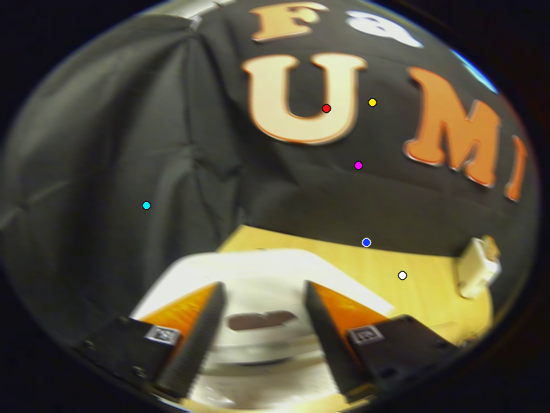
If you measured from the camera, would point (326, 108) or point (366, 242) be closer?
Point (326, 108)
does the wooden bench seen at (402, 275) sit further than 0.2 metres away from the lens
Yes
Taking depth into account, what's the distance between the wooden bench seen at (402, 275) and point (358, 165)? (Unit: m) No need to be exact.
Roughly 0.27 metres
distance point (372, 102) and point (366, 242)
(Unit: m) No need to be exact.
Roughly 0.31 metres
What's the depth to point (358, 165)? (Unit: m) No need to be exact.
Roughly 0.30 metres
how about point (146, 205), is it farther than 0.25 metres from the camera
Yes
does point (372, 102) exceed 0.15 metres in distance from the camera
Yes
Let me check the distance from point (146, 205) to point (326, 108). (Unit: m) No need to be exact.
Roughly 0.50 metres
